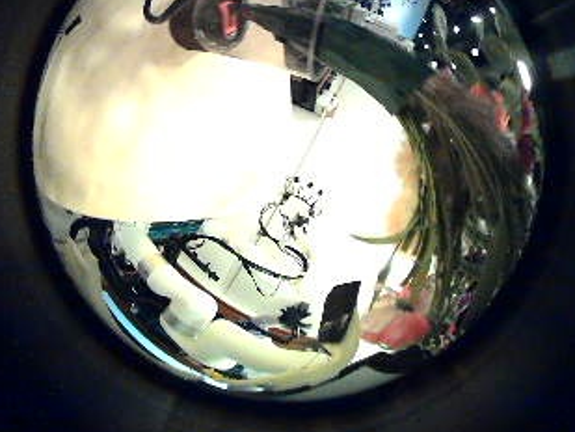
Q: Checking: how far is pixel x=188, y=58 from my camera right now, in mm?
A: 105 millimetres
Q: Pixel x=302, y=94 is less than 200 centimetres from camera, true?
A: yep
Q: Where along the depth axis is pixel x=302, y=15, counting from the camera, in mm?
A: 26 millimetres
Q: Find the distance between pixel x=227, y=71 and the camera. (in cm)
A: 19.3 centimetres
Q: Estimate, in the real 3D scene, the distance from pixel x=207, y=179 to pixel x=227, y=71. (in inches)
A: 13.9 inches
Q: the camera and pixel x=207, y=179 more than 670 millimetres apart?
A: nope
